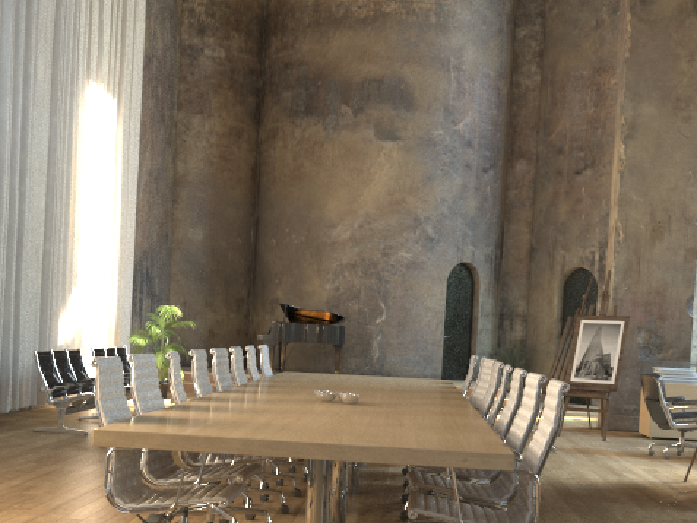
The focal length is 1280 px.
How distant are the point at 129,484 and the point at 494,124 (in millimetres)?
20889

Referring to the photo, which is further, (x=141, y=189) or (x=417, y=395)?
(x=141, y=189)

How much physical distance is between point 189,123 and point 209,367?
4.78 meters

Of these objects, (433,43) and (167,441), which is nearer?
(167,441)

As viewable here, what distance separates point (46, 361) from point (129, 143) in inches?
295

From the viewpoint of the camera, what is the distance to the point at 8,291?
14.2 m

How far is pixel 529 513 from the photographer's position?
16.8 ft

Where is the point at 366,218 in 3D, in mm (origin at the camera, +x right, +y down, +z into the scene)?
(315, -795, 24516)

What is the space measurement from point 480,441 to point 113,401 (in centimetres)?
156

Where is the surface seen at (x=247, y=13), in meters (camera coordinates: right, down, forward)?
(-2.03, -4.91, 26.11)

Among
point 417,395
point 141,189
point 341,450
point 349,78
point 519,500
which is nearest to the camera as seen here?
point 341,450

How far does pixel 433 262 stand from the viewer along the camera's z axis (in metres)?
24.7

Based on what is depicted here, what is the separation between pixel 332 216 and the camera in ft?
80.9

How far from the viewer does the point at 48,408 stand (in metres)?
16.3

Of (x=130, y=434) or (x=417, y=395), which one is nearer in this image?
(x=130, y=434)

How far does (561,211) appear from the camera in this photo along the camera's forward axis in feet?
83.2

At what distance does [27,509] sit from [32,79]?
333 inches

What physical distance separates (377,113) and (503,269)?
4260 mm

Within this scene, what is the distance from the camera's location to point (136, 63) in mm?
20525

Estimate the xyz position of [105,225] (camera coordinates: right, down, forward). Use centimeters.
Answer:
(-357, -53, 1880)

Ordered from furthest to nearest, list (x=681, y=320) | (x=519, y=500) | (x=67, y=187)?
(x=681, y=320)
(x=67, y=187)
(x=519, y=500)

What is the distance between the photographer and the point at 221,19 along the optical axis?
25.6m

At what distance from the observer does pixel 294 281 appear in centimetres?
2499
